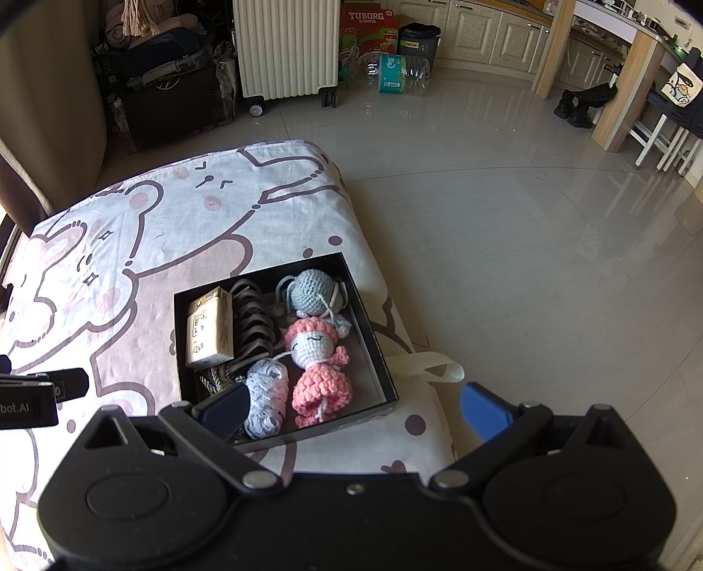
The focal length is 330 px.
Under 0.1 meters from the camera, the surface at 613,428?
Yes.
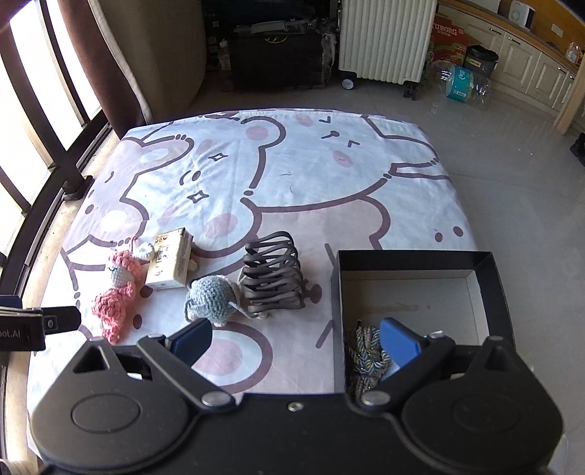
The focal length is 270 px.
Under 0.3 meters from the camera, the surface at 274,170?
No.
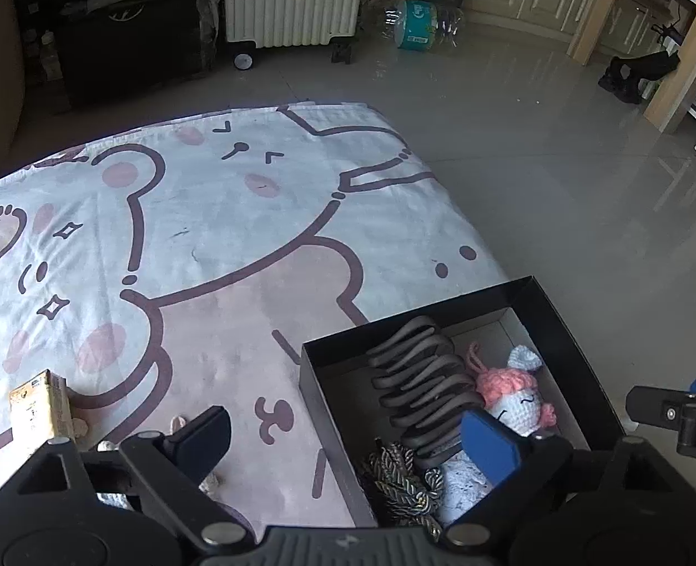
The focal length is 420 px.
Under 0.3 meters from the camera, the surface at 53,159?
No.
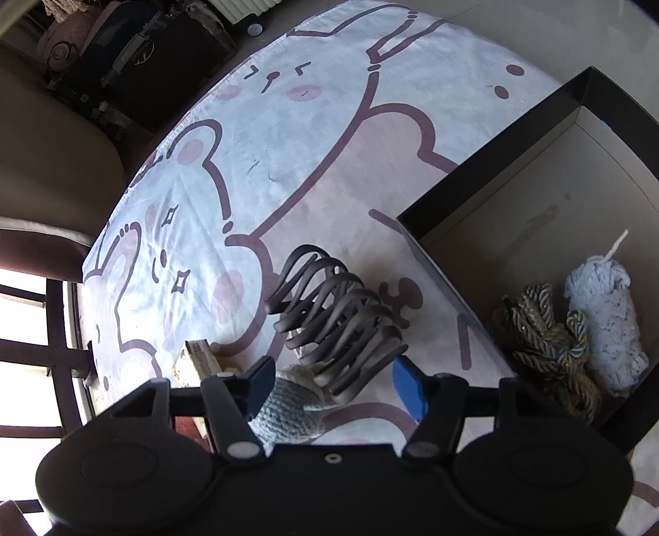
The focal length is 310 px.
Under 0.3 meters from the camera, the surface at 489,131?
Yes.
